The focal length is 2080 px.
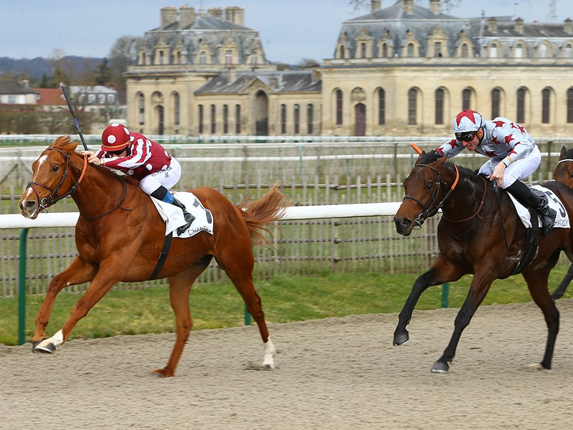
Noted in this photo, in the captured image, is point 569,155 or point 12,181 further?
point 12,181

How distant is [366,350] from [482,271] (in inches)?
88.6

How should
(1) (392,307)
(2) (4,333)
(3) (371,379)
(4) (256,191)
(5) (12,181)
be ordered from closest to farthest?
(3) (371,379) < (2) (4,333) < (1) (392,307) < (4) (256,191) < (5) (12,181)

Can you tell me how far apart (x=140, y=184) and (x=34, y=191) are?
131 centimetres

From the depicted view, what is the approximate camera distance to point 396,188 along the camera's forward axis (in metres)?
27.9

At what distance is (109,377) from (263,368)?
1129mm

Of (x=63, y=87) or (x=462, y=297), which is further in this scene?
(x=462, y=297)

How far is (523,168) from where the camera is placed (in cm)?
1284

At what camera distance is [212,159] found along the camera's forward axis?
40.6 metres

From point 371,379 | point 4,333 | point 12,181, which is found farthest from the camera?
point 12,181

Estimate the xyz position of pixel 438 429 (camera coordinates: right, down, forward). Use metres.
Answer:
(0.72, 1.02, 9.94)

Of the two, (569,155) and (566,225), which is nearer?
(566,225)

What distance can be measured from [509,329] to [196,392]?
5071mm

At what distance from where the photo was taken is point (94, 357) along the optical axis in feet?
45.2

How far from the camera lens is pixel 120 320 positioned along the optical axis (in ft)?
52.6

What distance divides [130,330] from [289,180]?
31765mm

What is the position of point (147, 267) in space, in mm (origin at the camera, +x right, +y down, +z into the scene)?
(-823, 310, 12348)

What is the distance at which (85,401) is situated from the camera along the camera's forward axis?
1101 cm

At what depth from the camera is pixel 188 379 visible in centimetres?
1240

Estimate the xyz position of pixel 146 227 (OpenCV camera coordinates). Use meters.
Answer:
(-0.83, 0.07, 12.29)

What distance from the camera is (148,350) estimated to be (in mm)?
14318

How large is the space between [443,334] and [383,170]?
1471 inches

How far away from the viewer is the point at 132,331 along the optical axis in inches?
614
